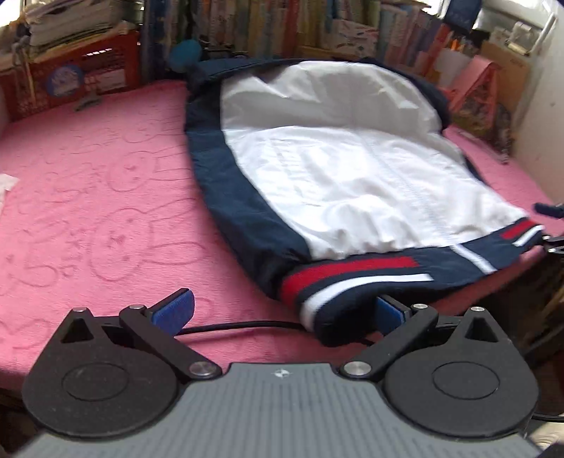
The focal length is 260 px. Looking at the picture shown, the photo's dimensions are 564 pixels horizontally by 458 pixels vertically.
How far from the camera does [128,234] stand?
0.716 ft

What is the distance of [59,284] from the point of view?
6.61 inches

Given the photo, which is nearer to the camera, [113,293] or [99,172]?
[113,293]

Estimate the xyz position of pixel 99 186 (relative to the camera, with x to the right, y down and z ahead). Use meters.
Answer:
(-0.226, -0.052, 0.269)

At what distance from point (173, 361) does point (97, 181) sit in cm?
31.4

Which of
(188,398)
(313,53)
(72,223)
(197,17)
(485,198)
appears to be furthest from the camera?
(313,53)

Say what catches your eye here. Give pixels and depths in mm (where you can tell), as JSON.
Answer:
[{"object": "black cable", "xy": [240, 326]}, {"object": "pink blanket", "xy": [106, 183], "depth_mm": 273}]

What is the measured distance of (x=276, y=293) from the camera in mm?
165

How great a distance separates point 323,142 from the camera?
0.344 metres

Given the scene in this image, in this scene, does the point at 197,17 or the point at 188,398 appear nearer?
the point at 188,398

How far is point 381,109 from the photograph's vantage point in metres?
0.372

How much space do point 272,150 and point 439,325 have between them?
27.3cm

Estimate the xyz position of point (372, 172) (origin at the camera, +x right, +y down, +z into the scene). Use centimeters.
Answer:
(11.0, -6.8, 30.1)

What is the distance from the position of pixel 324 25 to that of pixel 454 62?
0.438m

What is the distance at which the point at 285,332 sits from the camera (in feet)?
0.555

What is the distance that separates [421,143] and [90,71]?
67.2cm

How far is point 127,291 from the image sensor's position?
17.7cm

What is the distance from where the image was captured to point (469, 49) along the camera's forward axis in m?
0.537
